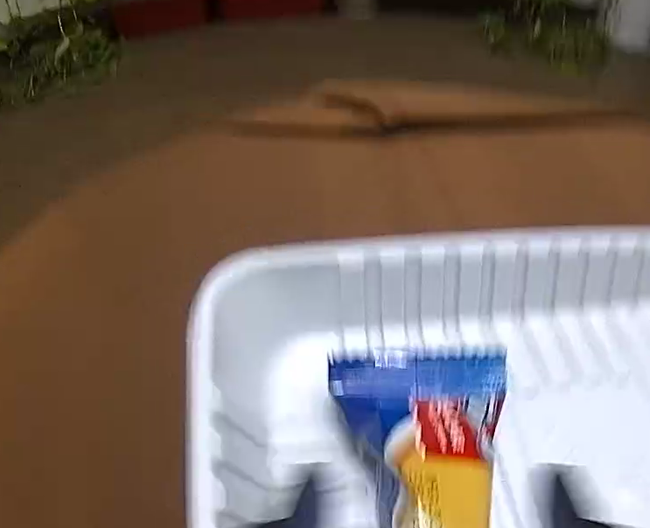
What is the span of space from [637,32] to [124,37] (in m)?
1.647

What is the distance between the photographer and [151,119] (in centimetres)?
120.7

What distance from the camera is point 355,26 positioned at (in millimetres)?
1547

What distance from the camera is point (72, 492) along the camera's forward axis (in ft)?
0.484

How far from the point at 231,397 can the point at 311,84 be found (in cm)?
123.0

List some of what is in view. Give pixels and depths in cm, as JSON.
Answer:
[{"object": "white ribbed plastic basket", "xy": [276, 308], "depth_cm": 17.9}, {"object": "round brown table", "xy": [39, 325], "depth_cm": 19.5}]

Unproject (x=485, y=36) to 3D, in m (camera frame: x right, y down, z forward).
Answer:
(0.458, -0.718, 1.516)

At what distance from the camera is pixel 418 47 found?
1.431 meters

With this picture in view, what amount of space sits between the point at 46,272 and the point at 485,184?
20.3 centimetres

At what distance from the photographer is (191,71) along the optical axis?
53.90 inches

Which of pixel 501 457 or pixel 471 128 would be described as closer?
pixel 501 457

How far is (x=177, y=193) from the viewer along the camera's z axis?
0.248 meters

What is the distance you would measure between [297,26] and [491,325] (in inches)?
61.89

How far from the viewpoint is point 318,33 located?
4.955 feet

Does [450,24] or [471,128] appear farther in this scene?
[450,24]

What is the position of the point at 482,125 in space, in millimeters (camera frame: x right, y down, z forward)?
(82, -77, 279)

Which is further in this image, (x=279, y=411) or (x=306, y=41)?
(x=306, y=41)

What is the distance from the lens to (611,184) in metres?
0.247
